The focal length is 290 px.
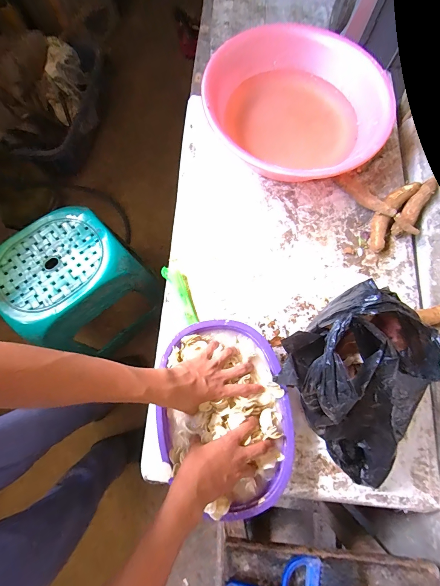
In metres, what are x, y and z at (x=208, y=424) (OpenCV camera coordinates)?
(-0.018, 0.216, 0.479)

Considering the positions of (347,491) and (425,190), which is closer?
(347,491)

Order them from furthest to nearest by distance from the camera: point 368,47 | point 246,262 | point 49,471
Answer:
point 49,471 → point 368,47 → point 246,262

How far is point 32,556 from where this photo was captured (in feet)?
1.661

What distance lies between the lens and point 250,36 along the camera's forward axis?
70.3 cm

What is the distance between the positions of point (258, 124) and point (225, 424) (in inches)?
27.05

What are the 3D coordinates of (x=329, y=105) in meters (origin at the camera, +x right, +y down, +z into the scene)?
(0.279, -0.480, 0.731)

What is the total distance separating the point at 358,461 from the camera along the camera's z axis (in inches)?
19.80

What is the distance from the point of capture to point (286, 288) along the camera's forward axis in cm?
62.7

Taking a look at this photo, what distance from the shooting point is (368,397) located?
1.149ft

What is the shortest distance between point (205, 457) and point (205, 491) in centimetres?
4.0

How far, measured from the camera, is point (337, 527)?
31.91 inches

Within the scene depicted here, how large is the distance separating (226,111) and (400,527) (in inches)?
41.11

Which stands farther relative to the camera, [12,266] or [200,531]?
[200,531]

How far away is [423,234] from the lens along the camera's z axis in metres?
0.663

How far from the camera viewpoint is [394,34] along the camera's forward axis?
72.8cm

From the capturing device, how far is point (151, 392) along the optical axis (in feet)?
1.291

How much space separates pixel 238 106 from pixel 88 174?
90.8 centimetres

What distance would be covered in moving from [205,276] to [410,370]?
1.343ft

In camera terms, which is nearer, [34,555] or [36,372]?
[36,372]

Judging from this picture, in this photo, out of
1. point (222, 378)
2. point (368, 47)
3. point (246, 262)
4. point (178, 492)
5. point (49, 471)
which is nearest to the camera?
point (178, 492)

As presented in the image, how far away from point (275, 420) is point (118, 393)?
0.879 feet

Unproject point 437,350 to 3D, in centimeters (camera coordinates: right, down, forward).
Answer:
(25.8, 6.8, 34.1)
